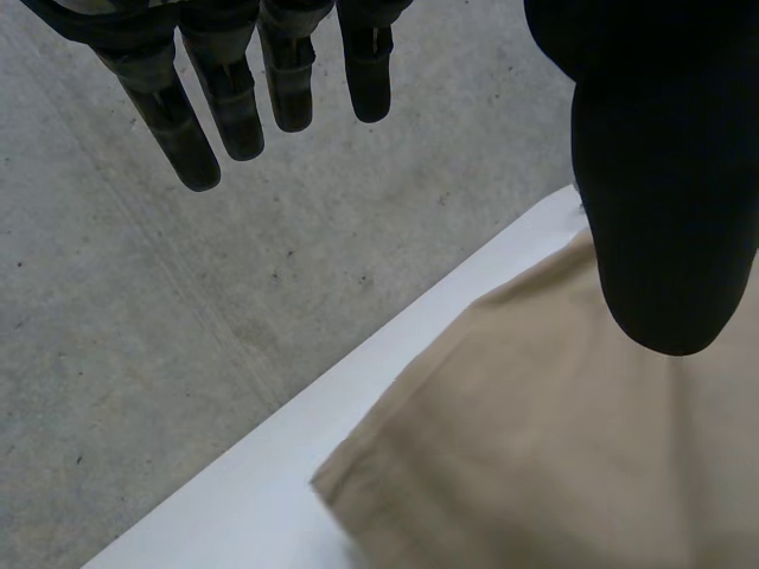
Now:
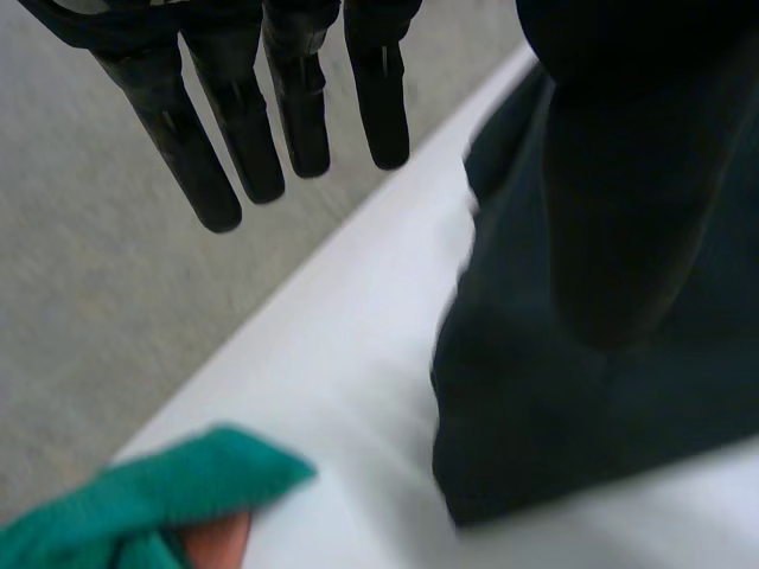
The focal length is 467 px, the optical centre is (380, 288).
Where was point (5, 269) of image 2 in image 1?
out of view
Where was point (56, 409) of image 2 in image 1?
out of view
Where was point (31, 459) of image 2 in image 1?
out of view
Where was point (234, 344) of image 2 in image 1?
[111, 553]
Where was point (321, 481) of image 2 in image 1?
out of view
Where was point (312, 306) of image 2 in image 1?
[195, 531]
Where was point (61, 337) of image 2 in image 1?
out of view
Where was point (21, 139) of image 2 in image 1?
out of view
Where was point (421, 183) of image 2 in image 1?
[352, 387]
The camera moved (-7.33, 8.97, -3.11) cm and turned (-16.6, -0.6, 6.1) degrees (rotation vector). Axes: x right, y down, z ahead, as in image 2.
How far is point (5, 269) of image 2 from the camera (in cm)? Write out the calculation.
Same point in image 1: out of view, so can't triangulate
Depth by eye ~ 51.1 cm
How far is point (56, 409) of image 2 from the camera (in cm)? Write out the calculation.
Same point in image 1: out of view, so can't triangulate
Depth by eye ~ 55.0 cm
